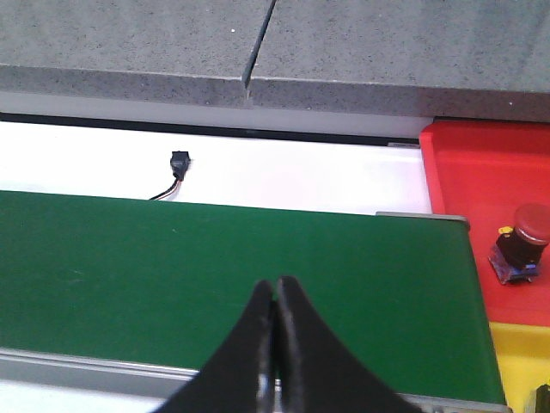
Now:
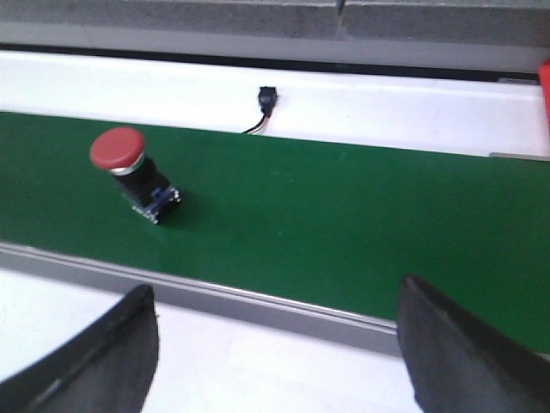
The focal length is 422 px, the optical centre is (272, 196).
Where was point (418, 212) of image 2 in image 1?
[316, 270]
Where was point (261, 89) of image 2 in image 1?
[174, 153]
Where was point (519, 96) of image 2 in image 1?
[404, 159]
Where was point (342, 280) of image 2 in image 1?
hidden
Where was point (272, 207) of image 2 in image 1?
[178, 272]
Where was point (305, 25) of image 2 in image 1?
[213, 95]
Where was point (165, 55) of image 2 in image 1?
[76, 119]
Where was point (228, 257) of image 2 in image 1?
[130, 327]
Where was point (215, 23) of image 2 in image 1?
[126, 91]
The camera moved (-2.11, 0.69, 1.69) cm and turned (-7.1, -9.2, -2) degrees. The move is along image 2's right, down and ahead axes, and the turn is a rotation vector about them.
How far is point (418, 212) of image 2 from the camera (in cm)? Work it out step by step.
Same point in image 1: (316, 270)
Lens distortion: small
With the camera's turn undone = (316, 270) rotated by (7.1, 9.2, 2) degrees = (383, 221)
Parallax in x = 383 - 418 = -35 px
Pixels from centre = 383 - 272 = 111 px
Depth = (focal length * move right - pixels from centre * move ahead) / parallax = (422 * (-2.11) - 111 * 1.69) / (-35) = (-890.42 - 187.59) / (-35) = -1078.01 / (-35) = 30.8 cm
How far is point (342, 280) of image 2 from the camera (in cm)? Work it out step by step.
Same point in image 1: hidden, so can't triangulate
Depth ≈ 29.2 cm
